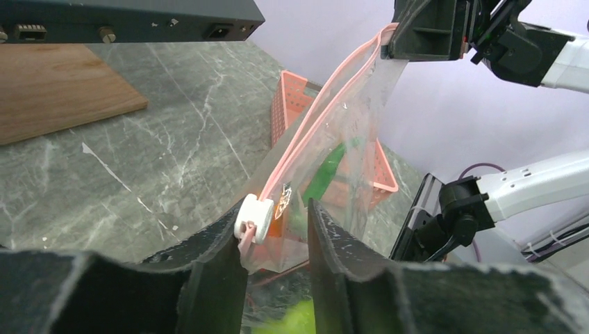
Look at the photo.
Right now, the white slider seen at (254, 213) is 3.4 centimetres from the gripper tips.
